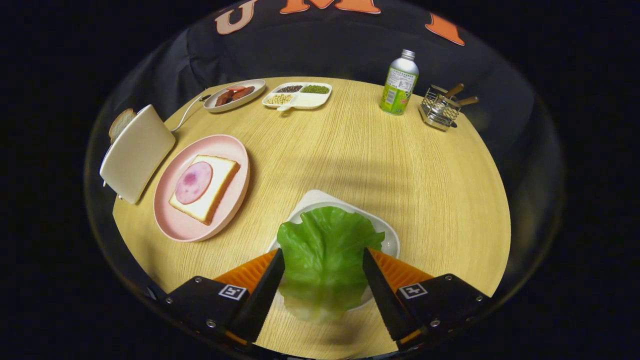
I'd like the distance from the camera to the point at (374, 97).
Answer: Close to 360 millimeters.
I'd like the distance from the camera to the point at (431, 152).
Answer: Close to 262 millimeters.
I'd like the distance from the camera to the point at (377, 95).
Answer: Close to 367 millimeters.
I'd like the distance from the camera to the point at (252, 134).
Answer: Close to 284 millimeters.
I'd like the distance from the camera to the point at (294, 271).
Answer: Close to 132 millimeters.
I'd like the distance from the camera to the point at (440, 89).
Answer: Close to 270 millimeters.
